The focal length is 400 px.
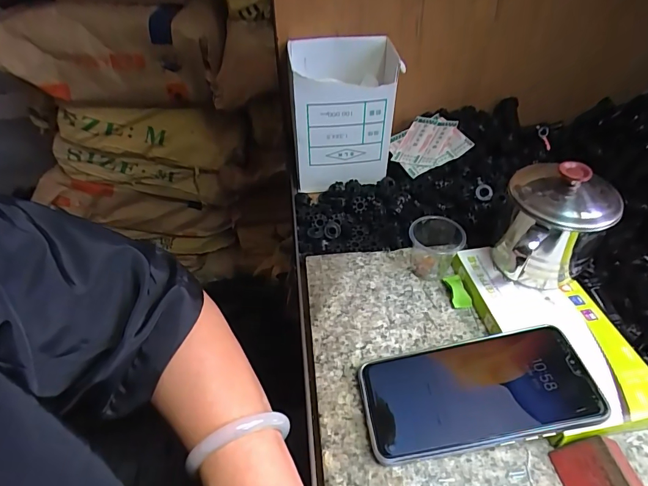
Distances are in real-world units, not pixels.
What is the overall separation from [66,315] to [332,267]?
0.764 ft

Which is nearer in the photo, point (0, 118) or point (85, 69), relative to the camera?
point (85, 69)

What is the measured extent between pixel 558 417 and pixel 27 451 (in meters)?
0.309

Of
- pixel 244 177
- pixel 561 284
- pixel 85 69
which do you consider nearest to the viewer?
pixel 561 284

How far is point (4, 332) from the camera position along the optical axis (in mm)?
198

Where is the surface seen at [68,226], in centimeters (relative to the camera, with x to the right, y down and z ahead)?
(-16.6, -1.1, 26.1)

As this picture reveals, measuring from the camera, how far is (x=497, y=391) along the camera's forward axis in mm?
283

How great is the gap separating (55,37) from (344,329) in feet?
2.873

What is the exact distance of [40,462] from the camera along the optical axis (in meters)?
0.208

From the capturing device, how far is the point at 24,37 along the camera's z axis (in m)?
0.805

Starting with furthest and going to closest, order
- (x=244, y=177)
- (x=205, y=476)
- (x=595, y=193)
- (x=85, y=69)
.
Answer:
(x=244, y=177)
(x=85, y=69)
(x=595, y=193)
(x=205, y=476)

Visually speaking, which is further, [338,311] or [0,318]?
[338,311]

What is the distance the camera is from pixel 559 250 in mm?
325

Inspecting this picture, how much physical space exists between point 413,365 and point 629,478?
0.141 meters

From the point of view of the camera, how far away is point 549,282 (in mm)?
350

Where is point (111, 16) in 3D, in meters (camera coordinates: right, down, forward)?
(-0.428, -0.456, 0.808)

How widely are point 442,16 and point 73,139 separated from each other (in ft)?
3.101

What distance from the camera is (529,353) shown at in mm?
299

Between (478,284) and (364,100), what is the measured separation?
0.751ft

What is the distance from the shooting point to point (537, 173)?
343 mm

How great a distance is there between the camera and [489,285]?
36.0 centimetres

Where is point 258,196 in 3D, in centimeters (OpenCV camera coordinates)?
(-17.5, -12.5, 107.0)
